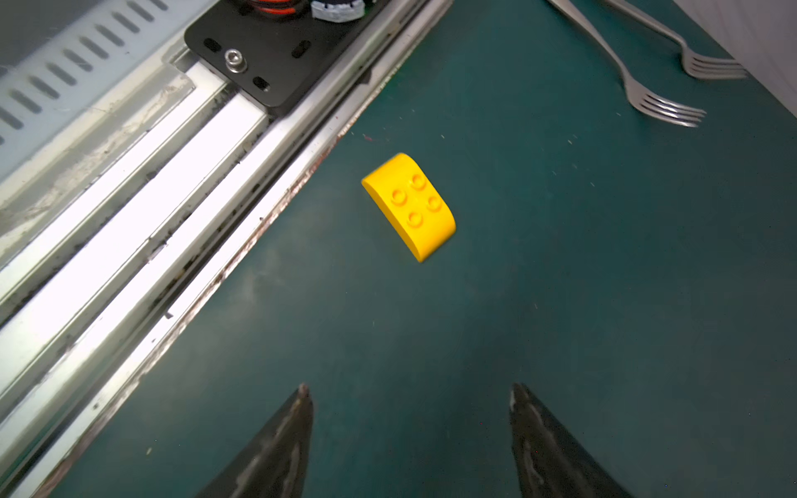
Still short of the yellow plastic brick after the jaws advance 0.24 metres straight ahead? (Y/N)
N
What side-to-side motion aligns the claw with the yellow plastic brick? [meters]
right 0.002
